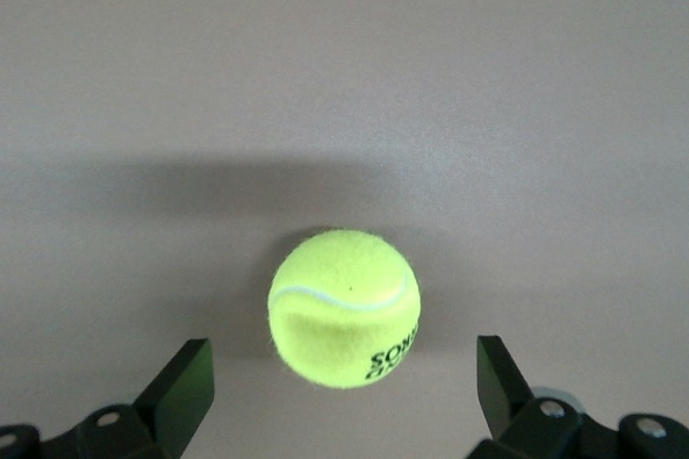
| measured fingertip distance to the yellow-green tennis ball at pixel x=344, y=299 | 1.8 centimeters |
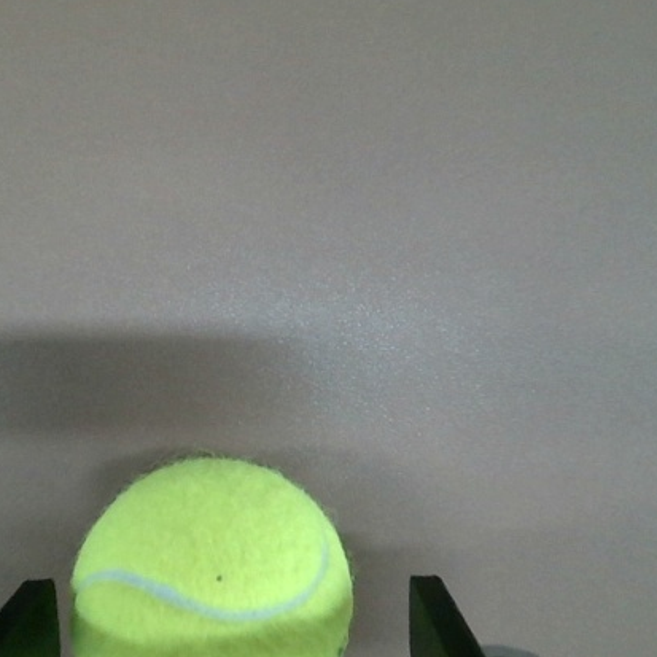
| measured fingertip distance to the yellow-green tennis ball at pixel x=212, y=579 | 5.3 centimeters |
